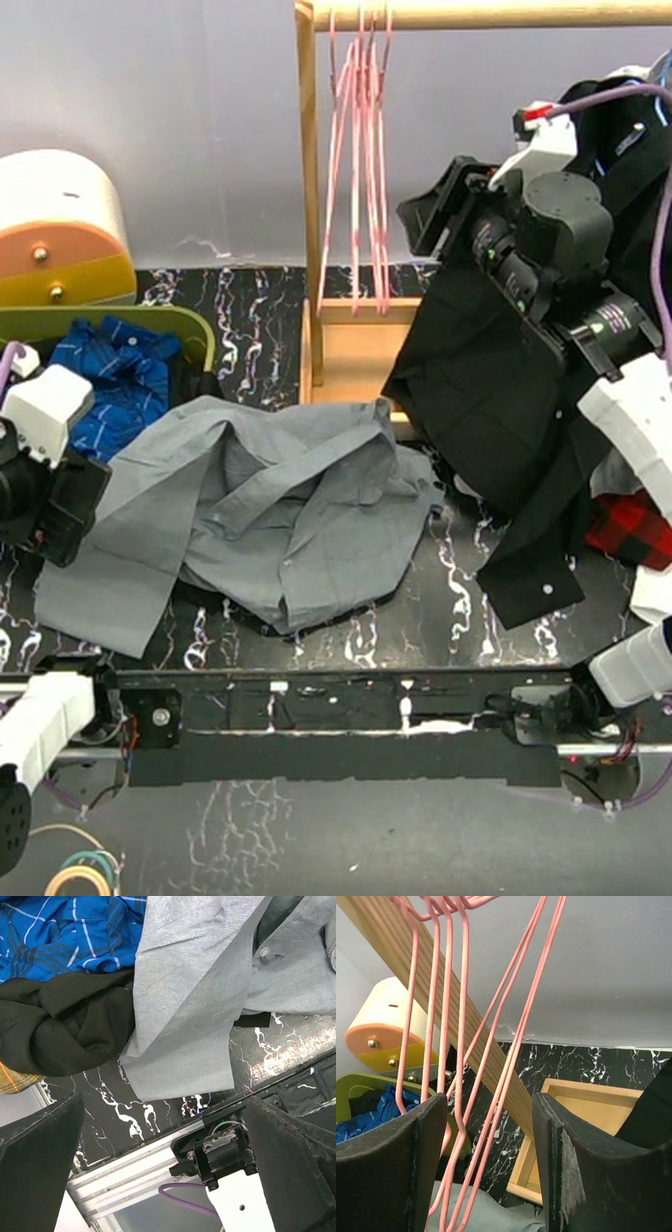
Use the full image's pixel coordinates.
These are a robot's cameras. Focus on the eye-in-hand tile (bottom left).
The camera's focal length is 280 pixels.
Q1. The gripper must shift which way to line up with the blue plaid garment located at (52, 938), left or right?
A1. left

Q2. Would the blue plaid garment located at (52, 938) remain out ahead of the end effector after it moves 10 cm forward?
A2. Yep

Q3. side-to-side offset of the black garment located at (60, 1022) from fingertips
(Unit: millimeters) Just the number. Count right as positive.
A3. -106

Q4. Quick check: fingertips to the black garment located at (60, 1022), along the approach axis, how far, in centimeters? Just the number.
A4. 12.8

